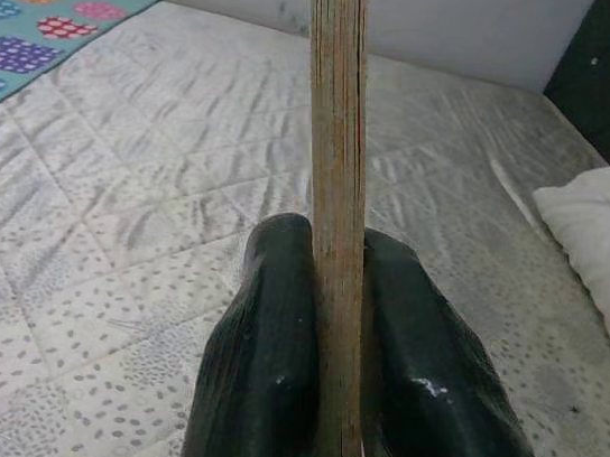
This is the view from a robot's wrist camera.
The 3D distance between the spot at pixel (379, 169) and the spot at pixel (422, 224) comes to 15 cm.
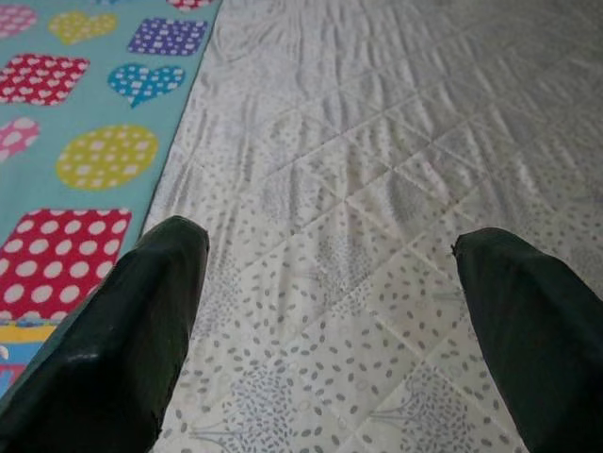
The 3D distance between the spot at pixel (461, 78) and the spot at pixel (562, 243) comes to 38 cm.
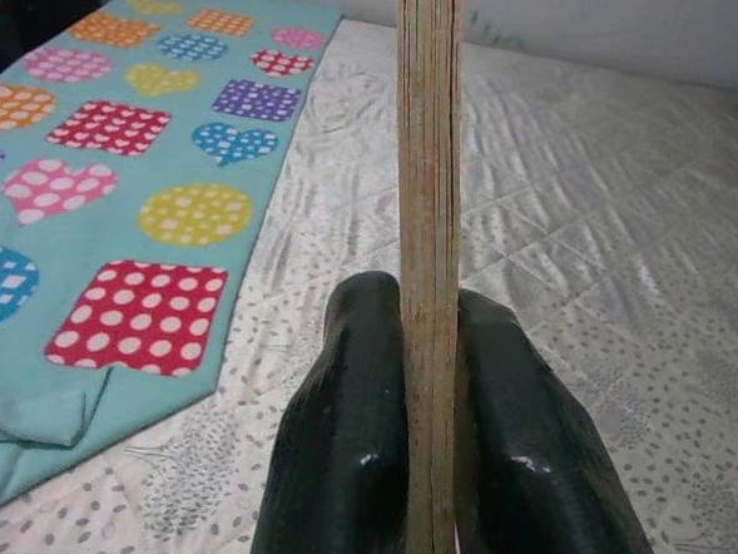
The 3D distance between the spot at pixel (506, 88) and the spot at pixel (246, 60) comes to 57 cm.
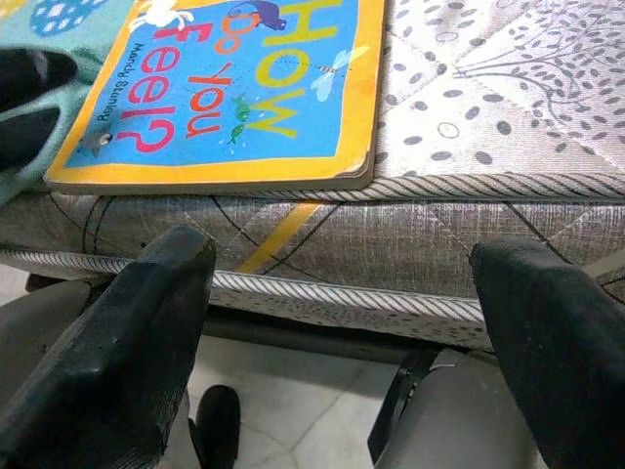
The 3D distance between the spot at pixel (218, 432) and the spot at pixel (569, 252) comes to 58 cm.
